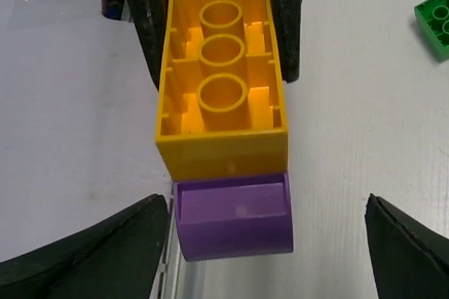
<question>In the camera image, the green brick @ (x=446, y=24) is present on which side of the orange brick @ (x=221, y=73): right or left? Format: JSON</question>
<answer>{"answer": "right"}</answer>
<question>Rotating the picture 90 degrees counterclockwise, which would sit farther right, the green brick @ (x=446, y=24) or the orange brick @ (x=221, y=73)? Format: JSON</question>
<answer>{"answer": "the orange brick"}</answer>
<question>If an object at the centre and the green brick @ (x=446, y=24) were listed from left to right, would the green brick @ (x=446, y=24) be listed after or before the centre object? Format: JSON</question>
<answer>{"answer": "after"}</answer>
